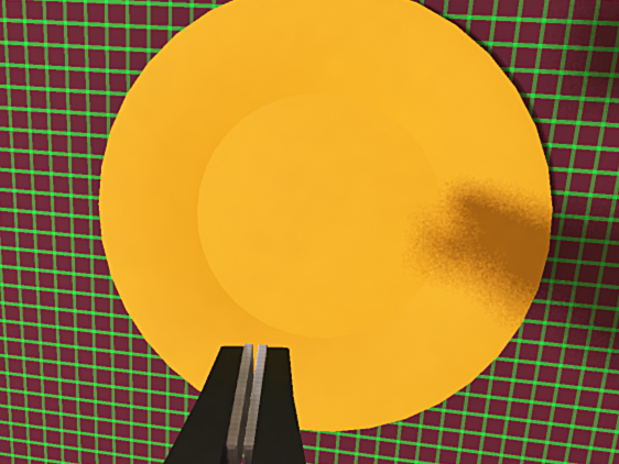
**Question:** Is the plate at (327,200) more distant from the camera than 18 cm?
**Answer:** Yes

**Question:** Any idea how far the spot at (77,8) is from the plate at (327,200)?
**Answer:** ~15.6 cm

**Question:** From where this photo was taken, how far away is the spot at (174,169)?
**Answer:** ~27.2 cm

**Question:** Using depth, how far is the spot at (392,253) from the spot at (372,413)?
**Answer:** ~8.3 cm

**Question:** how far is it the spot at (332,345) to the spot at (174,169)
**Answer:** ~12.0 cm

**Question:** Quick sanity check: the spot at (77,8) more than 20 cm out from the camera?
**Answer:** Yes

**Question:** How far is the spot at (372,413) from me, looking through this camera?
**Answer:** ~27.5 cm

